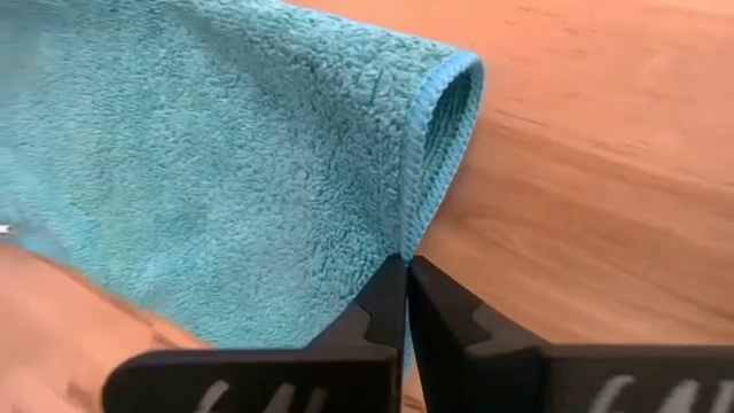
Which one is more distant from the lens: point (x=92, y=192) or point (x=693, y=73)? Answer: point (x=92, y=192)
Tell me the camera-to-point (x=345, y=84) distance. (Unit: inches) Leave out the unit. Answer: 4.3
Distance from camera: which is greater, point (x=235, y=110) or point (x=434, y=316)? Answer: point (x=235, y=110)
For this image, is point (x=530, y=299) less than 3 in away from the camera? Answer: No
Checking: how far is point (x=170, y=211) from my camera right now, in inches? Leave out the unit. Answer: 6.6
